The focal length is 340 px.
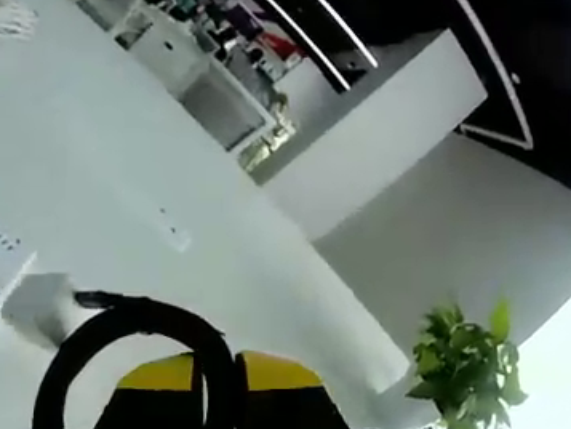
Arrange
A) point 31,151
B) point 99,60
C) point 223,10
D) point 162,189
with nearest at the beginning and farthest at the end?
point 31,151, point 162,189, point 99,60, point 223,10

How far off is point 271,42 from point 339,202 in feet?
9.888

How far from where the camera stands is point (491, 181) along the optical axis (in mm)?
2393

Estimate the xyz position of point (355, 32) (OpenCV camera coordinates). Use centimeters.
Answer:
(96.2, -222.5, 375.1)

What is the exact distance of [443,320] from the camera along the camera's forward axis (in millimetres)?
715

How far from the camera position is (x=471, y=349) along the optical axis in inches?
23.24

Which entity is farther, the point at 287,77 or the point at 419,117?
the point at 287,77

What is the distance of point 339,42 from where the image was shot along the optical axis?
426.6 centimetres

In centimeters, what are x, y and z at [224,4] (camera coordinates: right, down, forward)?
(-73.1, -295.4, 405.6)

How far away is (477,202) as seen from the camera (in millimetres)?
2371

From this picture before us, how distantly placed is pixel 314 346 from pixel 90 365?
0.480 m

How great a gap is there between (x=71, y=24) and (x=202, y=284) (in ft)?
2.337

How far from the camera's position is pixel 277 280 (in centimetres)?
67.9

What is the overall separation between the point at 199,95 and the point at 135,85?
0.809 m

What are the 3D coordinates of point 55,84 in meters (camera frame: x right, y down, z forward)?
(-0.348, -0.206, 0.409)

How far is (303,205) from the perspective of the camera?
253.0cm

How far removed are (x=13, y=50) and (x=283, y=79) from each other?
4.567 meters

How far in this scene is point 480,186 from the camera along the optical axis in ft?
8.045

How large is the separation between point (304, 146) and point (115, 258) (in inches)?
87.22

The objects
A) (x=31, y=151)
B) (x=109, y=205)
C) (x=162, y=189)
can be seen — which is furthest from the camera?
(x=162, y=189)

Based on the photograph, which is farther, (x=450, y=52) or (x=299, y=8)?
(x=299, y=8)

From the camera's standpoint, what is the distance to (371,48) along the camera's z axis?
12.300 feet

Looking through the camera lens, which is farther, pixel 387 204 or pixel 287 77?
pixel 287 77
